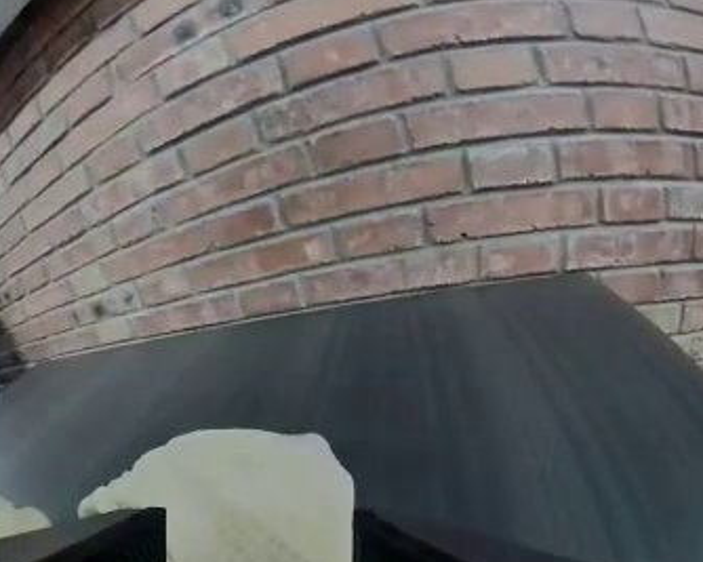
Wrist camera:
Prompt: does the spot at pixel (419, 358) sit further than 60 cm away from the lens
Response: no

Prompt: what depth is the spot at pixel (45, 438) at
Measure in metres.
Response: Estimated at 0.245 m.

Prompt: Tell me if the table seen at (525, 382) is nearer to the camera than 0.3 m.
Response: yes

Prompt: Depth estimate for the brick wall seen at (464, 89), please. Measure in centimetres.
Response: Estimated at 37.1 cm.

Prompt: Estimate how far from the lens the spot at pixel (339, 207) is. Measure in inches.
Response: 16.6 in.

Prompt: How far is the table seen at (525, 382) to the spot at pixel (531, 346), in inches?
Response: Approximately 2.1 in.

